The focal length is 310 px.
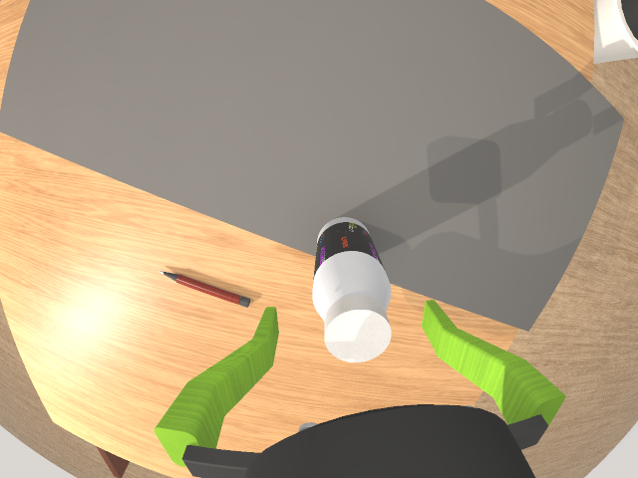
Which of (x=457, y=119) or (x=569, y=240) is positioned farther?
(x=569, y=240)

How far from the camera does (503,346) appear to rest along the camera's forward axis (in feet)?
0.931

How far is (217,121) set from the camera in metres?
0.220

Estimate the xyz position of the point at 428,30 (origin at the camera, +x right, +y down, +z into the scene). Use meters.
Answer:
(0.085, -0.162, 0.191)

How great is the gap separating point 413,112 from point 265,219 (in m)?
0.144

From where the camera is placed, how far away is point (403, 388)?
0.992 ft

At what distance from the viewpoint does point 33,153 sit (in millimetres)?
225

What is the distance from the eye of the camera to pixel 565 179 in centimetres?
22.3

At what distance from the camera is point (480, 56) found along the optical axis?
0.195 metres

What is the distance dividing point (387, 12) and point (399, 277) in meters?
0.219

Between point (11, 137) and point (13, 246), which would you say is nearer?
point (11, 137)

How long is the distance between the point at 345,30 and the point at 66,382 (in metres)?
0.592

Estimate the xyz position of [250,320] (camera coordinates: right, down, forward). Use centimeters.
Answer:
(-6.4, 7.6, 27.6)

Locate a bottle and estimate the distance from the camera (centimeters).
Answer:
[351,292], 14.2 centimeters

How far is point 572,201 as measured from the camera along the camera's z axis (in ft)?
0.753

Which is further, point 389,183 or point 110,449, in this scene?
point 110,449

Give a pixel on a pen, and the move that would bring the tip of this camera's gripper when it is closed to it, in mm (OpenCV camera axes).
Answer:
(208, 289), offset (-112, 8, 122)

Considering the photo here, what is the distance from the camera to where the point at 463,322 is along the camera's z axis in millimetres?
273

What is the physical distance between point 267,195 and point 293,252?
51 millimetres
